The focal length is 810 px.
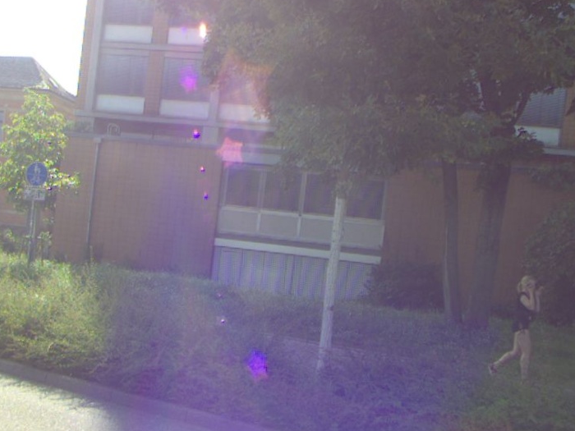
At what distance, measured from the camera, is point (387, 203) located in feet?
89.7

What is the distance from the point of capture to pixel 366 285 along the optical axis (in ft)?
87.2

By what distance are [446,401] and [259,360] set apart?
1786 mm

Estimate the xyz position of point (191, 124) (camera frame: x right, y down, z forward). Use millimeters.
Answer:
(-4936, -4472, 41452)

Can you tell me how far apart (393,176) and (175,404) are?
9.99 ft

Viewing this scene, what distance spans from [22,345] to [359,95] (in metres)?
4.60

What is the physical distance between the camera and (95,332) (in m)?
8.91

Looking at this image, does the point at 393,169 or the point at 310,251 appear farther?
the point at 310,251

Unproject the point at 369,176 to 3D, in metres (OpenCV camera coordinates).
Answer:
(0.74, -0.33, 7.61)

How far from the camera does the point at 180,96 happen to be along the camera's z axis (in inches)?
1656

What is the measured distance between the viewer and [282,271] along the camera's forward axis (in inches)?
1099

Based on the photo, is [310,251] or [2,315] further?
[310,251]

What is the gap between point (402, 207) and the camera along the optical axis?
27063 mm

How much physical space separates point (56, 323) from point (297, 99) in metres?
3.70

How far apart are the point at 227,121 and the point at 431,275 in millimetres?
18030

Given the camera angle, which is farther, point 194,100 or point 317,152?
point 194,100

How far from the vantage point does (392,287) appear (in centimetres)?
2509

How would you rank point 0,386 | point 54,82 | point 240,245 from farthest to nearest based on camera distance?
1. point 54,82
2. point 240,245
3. point 0,386

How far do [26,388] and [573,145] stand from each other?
34563 mm

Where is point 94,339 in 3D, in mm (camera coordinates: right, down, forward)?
(-2132, 1314, 8718)

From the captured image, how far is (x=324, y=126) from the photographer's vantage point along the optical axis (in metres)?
8.14

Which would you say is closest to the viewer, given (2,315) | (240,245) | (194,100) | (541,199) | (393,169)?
(393,169)

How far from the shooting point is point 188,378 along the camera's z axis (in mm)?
8075
